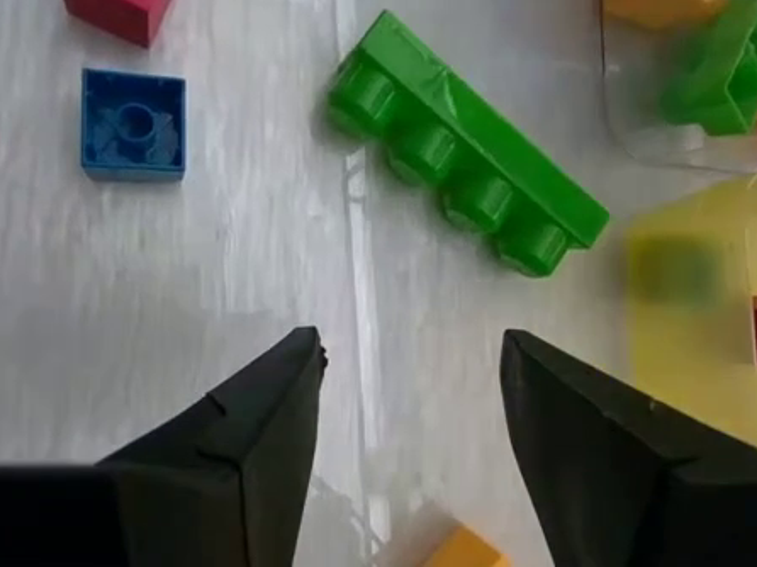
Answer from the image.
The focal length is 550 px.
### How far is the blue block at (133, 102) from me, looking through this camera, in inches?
7.1 in.

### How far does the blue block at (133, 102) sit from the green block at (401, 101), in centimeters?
9.5 cm.

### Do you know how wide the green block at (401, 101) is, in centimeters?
3.8 cm.

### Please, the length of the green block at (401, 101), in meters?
0.118 m.

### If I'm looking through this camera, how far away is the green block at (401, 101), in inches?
8.3 in.

